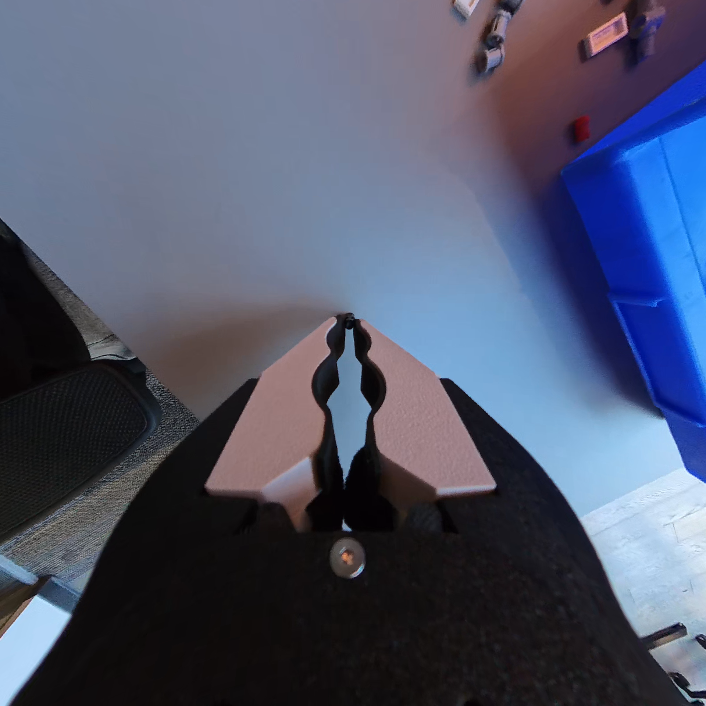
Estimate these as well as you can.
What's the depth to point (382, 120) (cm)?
Approx. 13.2 cm
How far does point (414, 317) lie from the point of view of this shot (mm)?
Approx. 164 mm
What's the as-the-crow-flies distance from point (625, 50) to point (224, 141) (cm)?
Approx. 18.1 cm
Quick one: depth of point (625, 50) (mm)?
Approx. 131 mm
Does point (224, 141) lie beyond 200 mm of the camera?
No
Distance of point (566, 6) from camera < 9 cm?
No
